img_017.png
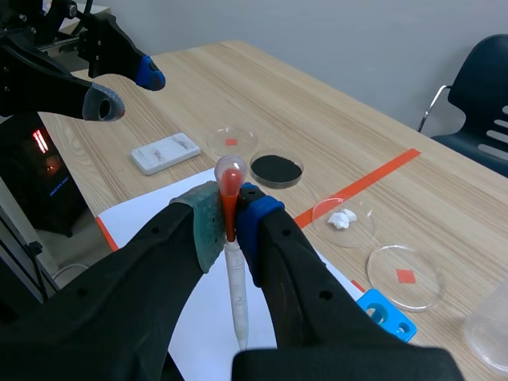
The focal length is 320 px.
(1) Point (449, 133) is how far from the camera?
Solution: Around 113.9 centimeters.
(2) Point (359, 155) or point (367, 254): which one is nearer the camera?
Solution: Point (367, 254).
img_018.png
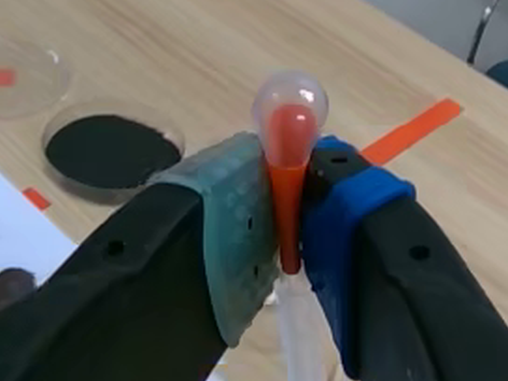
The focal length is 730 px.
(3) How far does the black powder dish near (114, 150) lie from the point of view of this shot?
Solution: Around 49.9 centimeters.
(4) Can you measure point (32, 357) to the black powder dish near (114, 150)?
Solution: Around 43.4 centimeters.
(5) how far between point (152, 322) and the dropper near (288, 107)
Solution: Around 4.1 centimeters.
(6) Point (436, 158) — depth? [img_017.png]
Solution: Around 58.1 centimeters.
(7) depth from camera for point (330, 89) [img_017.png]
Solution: Around 77.2 centimeters.
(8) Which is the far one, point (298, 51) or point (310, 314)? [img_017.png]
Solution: Point (298, 51).
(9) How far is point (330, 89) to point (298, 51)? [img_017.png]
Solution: Around 50.7 centimeters.
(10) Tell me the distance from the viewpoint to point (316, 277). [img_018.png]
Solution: Around 11.3 centimeters.
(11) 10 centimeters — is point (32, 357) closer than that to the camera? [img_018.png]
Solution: Yes.
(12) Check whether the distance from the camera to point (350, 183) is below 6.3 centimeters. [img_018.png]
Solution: No.
